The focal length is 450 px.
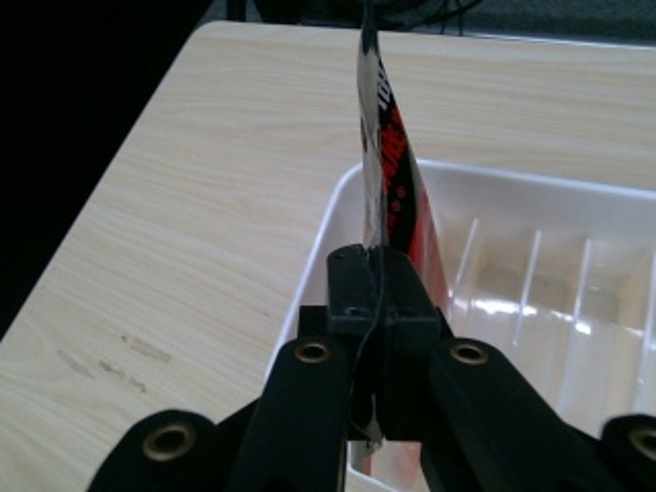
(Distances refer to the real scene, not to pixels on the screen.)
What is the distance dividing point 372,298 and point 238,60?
1.275ft

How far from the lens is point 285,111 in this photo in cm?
37.3

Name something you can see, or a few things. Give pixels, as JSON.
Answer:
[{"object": "packet", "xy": [386, 154]}]

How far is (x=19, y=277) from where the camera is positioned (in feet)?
1.34

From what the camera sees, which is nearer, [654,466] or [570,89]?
[654,466]

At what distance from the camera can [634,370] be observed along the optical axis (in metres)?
0.23

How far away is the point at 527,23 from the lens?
1.17 metres

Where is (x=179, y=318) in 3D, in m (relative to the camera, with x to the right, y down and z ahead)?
(-0.110, 0.054, 0.326)

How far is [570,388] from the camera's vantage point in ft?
0.77

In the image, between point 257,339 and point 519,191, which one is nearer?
point 519,191

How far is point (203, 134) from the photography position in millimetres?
393

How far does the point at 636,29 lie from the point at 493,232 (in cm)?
117.2

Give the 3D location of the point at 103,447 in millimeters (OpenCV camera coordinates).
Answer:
(-157, 141, 305)

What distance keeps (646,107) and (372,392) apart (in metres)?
0.30

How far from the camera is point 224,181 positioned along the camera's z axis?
364 millimetres

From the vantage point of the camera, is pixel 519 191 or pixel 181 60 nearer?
pixel 519 191

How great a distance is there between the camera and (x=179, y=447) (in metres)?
0.06

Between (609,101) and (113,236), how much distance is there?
0.39 m
